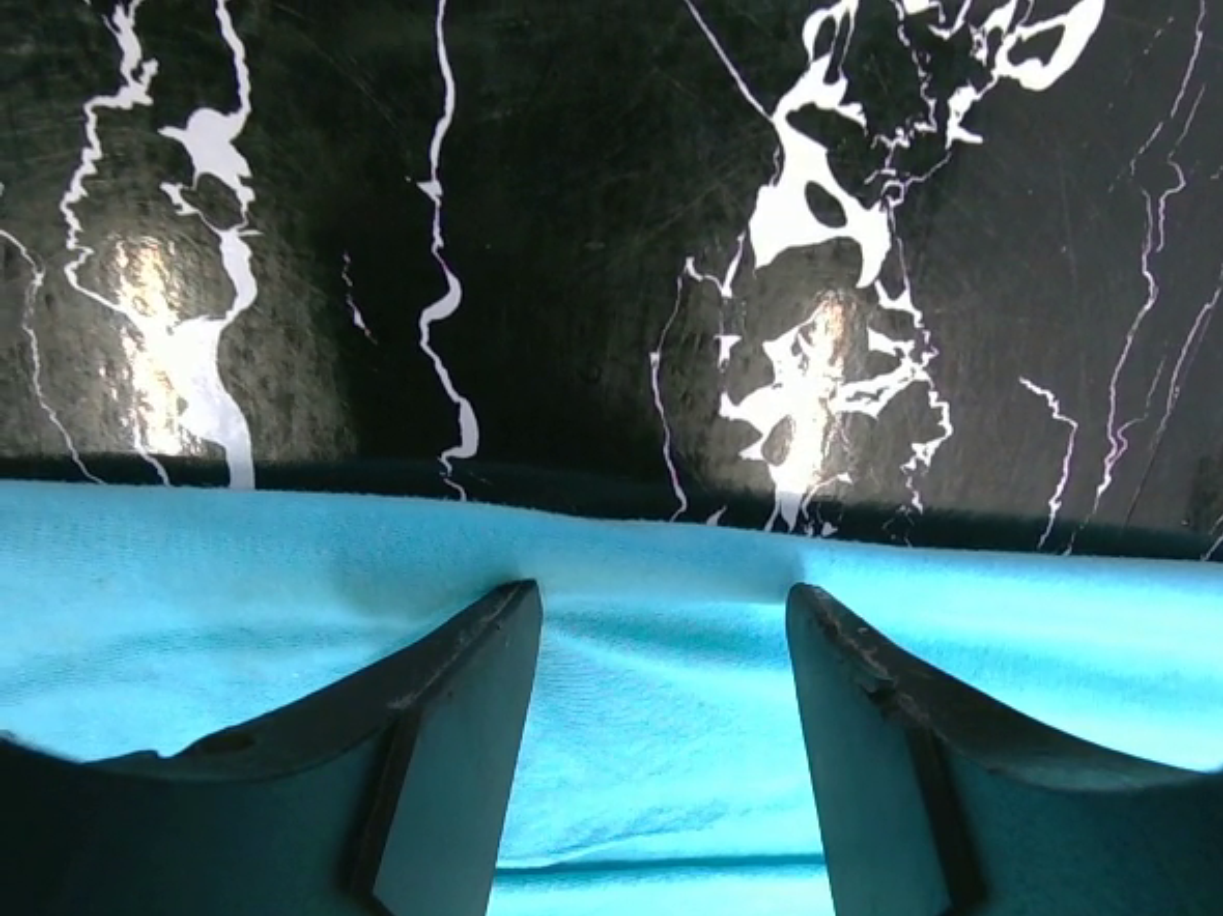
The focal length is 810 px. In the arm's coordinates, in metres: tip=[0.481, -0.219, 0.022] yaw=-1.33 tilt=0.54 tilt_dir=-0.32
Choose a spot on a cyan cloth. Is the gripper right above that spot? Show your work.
Cyan cloth: at (189, 597)
Where the gripper would land: (649, 593)
Offset right in the picture: about -0.078 m
Offset up in the picture: about 0.010 m
Picture right, in the arm's axes = (cos(yaw), sin(yaw)) = (cos(-1.33), sin(-1.33)) = (0.238, -0.971)
Picture up, in the arm's axes = (-sin(yaw), cos(yaw)) = (0.971, 0.238)
Move = offset right * picture right + offset up * picture up = -0.078 * (0.238, -0.971) + 0.010 * (0.971, 0.238) = (-0.009, 0.078) m
Goal = tip + move = (0.481, -0.219) + (-0.009, 0.078) = (0.472, -0.141) m
Distance to move = sqrt((-0.009)^2 + 0.078^2) = 0.079 m
Lined up (within 0.02 m)? 0.079 >= 0.02, so no
